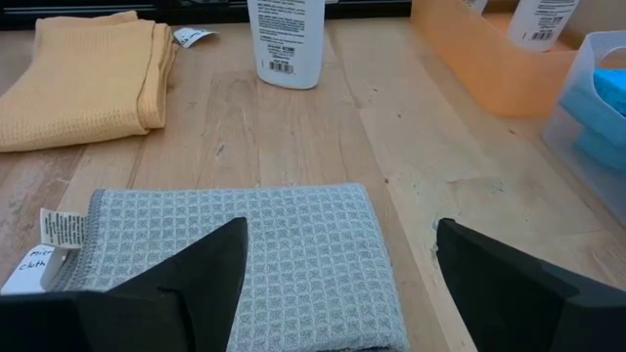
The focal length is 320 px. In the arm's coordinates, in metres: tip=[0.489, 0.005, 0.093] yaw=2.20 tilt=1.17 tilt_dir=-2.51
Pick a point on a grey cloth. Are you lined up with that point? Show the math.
Grey cloth: at (320, 306)
Where the gripper would land if it went straight down: (338, 312)
Gap right in the image ≈ -0.008 m
Gap up in the image ≈ 0.002 m
Image right, in the arm's axes = (cos(yaw), sin(yaw)) = (cos(2.20), sin(2.20)) = (-0.589, 0.808)
Image up, in the arm's axes = (-sin(yaw), cos(yaw)) = (-0.808, -0.589)
Move = gap right · image right + gap up · image up = -0.008 · (-0.589, 0.808) + 0.002 · (-0.808, -0.589) = (0.003, -0.008) m
Target = tip + move = (0.489, 0.005) + (0.003, -0.008) = (0.492, -0.003) m
Distance to move = √(0.003² + (-0.008)²) = 0.009 m
Lined up (within 0.02 m)? 0.009 < 0.02, so yes
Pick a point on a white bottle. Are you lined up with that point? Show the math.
White bottle: at (286, 20)
Where the gripper would land if it went straight down: (338, 312)
Gap right in the image ≈ -0.037 m
Gap up in the image ≈ 0.228 m
Image right, in the arm's axes = (cos(yaw), sin(yaw)) = (cos(2.20), sin(2.20)) = (-0.589, 0.808)
Image up, in the arm's axes = (-sin(yaw), cos(yaw)) = (-0.808, -0.589)
Move = gap right · image right + gap up · image up = -0.037 · (-0.589, 0.808) + 0.228 · (-0.808, -0.589) = (-0.162, -0.164) m
Target = tip + move = (0.489, 0.005) + (-0.162, -0.164) = (0.327, -0.159) m
Distance to move = √((-0.162)² + (-0.164)²) = 0.231 m
Lined up (within 0.02 m)? 0.231 ≥ 0.02, so no
